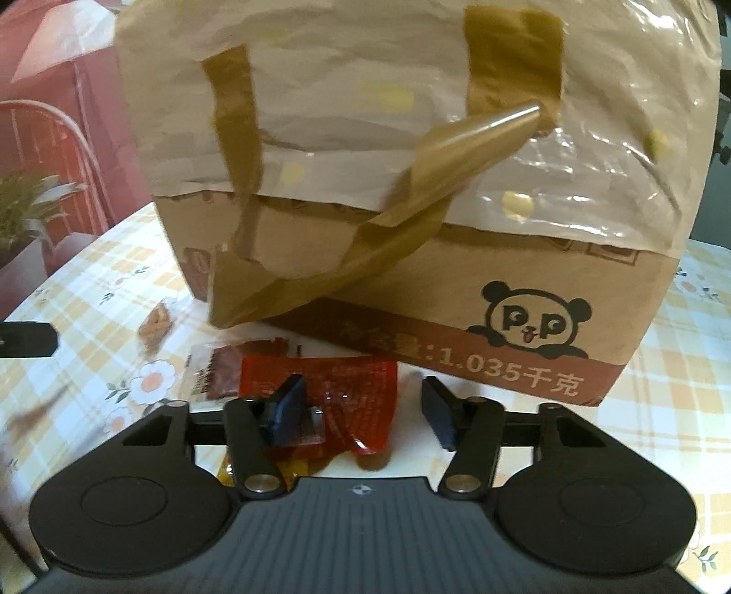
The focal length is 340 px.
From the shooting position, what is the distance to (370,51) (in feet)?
0.284

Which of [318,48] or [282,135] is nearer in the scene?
[318,48]

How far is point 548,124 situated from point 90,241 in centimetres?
63.2

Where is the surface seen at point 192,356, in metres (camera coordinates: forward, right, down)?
(0.202, -0.110, 0.036)

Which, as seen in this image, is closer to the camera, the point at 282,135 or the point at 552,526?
the point at 552,526

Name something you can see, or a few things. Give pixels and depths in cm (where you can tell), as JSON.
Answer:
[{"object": "red packet", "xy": [352, 389], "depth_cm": 15.6}, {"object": "small snack", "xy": [155, 322], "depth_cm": 21.1}, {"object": "brown packet", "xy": [217, 370], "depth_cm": 19.0}, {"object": "box", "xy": [411, 151]}, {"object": "yellowish wrapper", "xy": [292, 470]}]

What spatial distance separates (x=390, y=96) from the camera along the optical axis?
94 millimetres

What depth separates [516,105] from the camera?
0.078 metres

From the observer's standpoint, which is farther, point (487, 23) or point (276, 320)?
point (276, 320)

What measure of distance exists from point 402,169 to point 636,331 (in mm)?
112

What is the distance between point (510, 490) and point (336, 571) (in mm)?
34

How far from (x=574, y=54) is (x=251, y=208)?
0.476ft

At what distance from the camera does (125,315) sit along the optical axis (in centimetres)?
24.7

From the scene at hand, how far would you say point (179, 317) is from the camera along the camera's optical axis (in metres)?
0.237

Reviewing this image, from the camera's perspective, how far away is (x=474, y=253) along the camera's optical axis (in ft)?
0.393

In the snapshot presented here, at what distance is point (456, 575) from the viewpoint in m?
0.035

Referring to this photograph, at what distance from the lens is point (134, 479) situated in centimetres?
4.8

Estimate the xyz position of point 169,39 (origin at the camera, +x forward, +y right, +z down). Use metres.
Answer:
(0.106, -0.091, -0.125)
